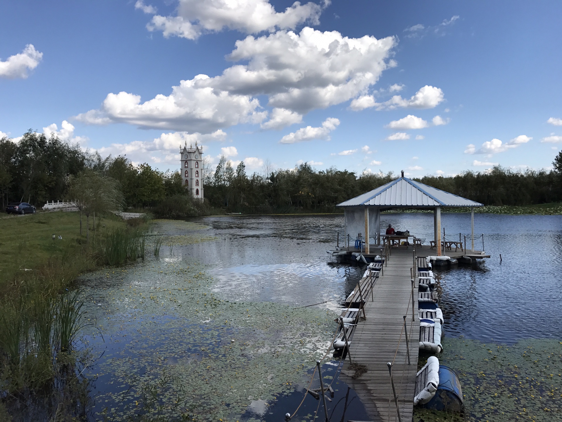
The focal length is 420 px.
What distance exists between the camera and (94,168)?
58.6m

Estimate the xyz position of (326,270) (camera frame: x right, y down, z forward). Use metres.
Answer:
(2.24, 2.90, 20.84)

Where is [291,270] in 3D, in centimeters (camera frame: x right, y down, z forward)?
(50, 292, 2086)

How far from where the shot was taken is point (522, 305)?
45.0 feet

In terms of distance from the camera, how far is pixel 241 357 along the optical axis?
945 cm

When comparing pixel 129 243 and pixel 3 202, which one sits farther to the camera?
pixel 3 202

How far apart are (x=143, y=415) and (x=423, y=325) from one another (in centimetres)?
660

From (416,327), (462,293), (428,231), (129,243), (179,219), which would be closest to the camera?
(416,327)

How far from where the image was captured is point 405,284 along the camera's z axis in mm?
14695

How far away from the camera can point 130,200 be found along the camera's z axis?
6944cm

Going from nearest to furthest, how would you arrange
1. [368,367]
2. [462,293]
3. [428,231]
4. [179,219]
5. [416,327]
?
[368,367], [416,327], [462,293], [428,231], [179,219]

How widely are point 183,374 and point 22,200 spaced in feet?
166

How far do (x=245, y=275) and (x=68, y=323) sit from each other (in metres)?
10.5

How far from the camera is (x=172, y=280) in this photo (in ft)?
59.3

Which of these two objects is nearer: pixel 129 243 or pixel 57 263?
pixel 57 263

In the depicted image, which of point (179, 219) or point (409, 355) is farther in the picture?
point (179, 219)

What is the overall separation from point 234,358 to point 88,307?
22.0 ft

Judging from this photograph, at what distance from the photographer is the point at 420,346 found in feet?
30.9

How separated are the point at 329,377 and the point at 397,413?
6.88ft

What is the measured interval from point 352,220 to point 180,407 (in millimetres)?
18129

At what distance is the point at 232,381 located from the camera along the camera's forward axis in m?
8.25

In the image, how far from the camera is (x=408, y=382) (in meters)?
7.72

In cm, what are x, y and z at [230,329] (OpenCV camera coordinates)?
(-138, 322, 1149)
